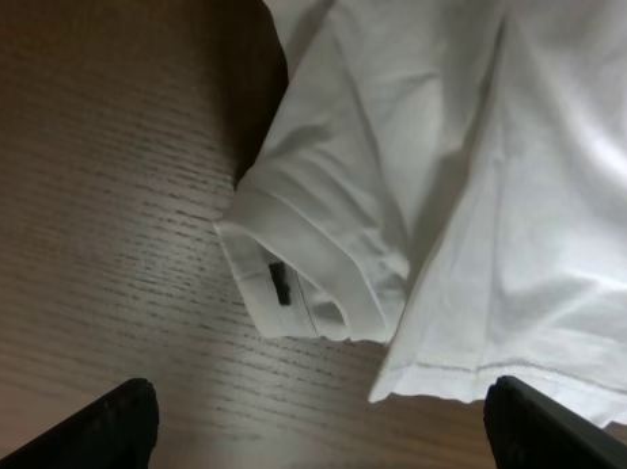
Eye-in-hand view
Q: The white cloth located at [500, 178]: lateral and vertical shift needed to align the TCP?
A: Right: 2.6 inches, up: 0.9 inches
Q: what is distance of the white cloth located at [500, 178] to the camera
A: 6.5 inches
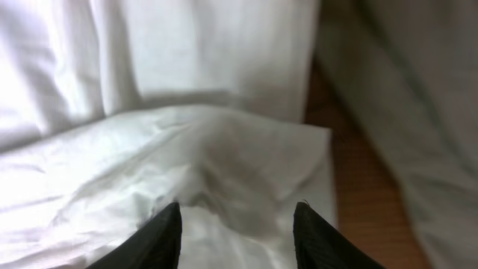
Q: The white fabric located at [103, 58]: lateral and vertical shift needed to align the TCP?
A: Left: 3.2 inches, up: 2.0 inches
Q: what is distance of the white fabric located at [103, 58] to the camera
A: 5.8 inches
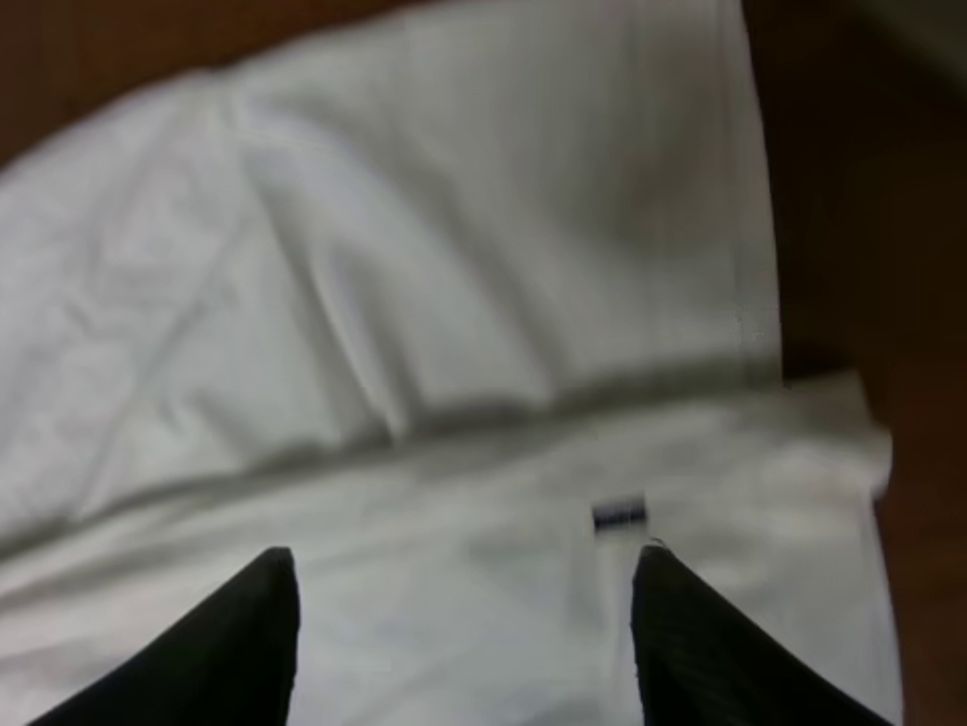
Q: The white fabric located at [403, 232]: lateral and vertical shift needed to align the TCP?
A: Left: 0.9 inches, up: 0.6 inches
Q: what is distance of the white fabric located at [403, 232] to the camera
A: 9.2 inches
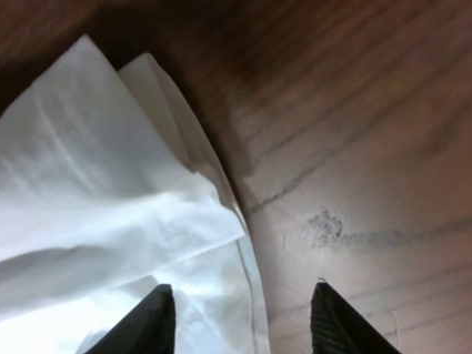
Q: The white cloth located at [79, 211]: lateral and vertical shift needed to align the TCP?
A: Left: 2.2 inches, up: 0.4 inches
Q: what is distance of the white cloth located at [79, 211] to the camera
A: 4.8 inches
